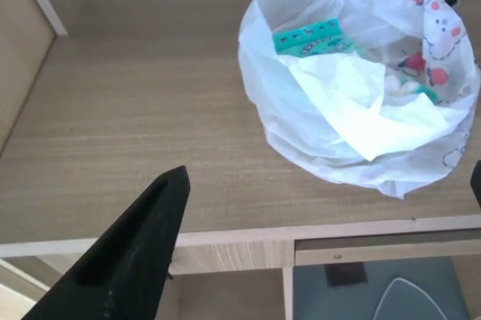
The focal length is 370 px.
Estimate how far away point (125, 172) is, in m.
0.391
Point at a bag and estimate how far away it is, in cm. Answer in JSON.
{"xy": [375, 140], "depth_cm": 33.9}
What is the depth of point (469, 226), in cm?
38.6
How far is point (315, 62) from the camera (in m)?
0.325
